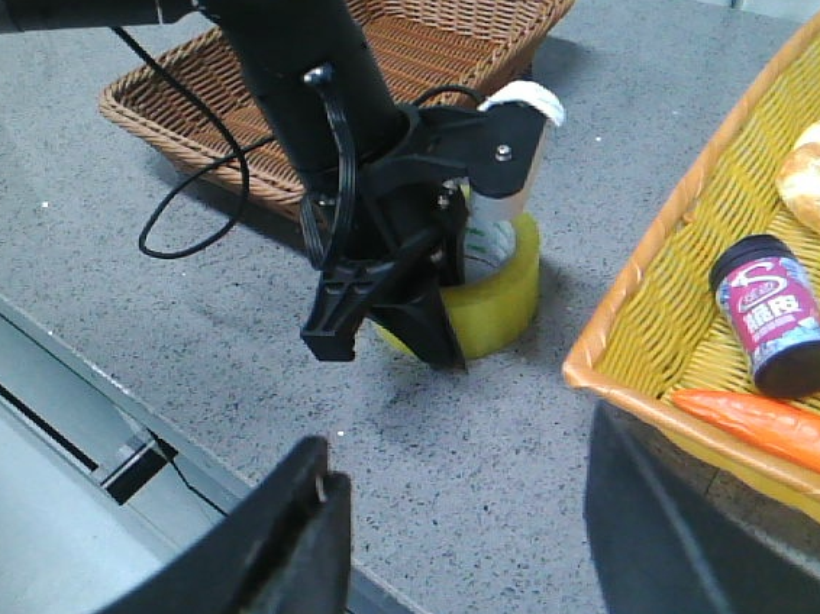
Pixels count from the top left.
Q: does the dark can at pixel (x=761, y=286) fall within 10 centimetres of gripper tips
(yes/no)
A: no
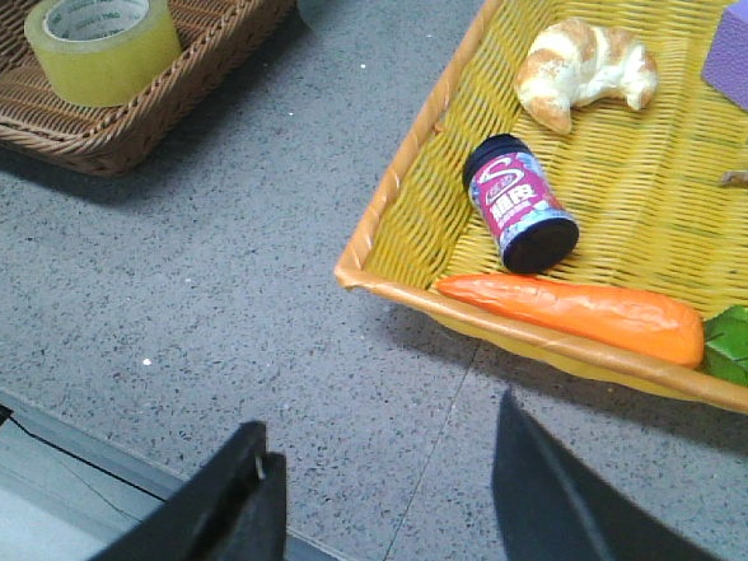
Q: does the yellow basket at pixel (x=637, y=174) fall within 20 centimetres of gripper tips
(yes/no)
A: no
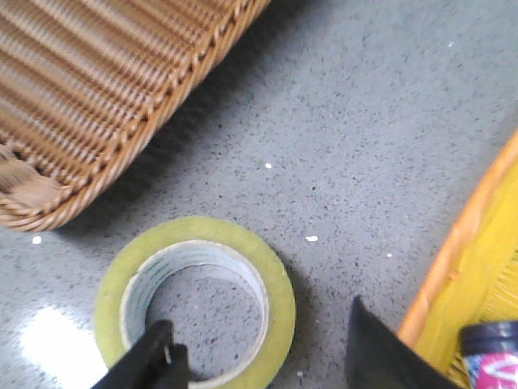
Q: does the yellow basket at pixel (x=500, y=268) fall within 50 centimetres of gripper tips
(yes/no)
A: yes
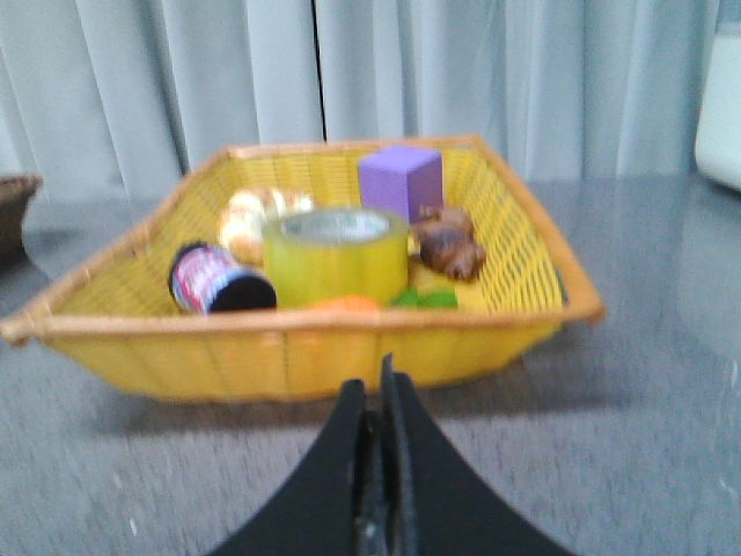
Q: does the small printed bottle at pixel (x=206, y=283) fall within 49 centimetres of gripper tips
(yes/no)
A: yes
